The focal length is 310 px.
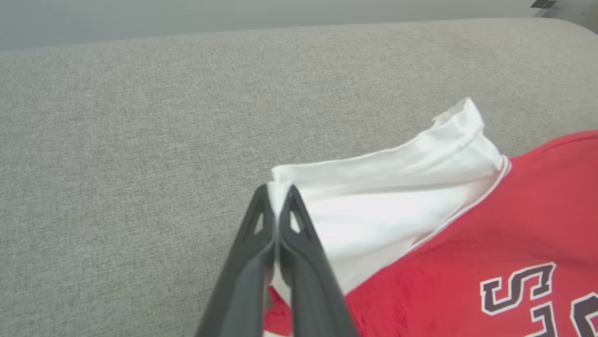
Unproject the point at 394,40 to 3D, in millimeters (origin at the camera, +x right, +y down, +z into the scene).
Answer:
(110, -149, 373)

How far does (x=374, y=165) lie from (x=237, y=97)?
0.545 ft

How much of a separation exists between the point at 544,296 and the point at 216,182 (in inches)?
9.83

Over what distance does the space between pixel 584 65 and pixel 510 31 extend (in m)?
0.106

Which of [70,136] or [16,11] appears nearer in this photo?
[70,136]

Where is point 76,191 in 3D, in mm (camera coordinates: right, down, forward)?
(-149, 16, 189)

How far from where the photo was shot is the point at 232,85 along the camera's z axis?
270 mm

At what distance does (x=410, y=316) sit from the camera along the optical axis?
200 millimetres

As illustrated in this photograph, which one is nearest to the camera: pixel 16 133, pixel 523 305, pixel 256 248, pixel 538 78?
pixel 256 248

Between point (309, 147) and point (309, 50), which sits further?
point (309, 50)

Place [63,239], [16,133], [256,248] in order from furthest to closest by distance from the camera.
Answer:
[16,133]
[63,239]
[256,248]

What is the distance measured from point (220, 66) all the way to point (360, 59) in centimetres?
14.6

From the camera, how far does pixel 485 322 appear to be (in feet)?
0.694

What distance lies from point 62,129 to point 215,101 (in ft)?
0.386

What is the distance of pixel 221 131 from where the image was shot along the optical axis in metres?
0.239

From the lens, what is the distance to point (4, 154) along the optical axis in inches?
7.51

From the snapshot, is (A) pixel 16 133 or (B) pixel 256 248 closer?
(B) pixel 256 248

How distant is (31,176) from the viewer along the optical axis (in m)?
0.188

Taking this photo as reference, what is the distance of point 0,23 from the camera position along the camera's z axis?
1.365 feet

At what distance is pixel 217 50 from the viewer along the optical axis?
0.977ft

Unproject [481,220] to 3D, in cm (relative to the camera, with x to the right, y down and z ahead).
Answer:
(14.0, 4.0, 25.1)

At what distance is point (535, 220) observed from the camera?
0.267 metres

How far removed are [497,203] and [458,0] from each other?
0.548 m
